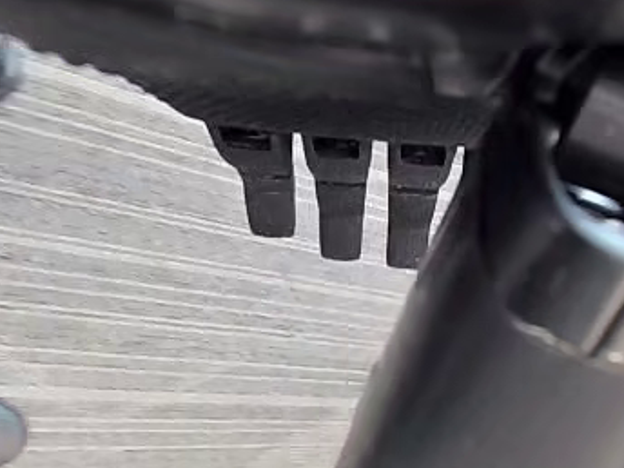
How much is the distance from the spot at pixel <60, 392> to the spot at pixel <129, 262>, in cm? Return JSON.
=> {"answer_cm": 13.7}
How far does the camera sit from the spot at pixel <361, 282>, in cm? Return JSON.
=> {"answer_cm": 67.8}
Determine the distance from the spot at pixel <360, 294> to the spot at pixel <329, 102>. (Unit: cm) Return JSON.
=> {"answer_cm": 61.5}
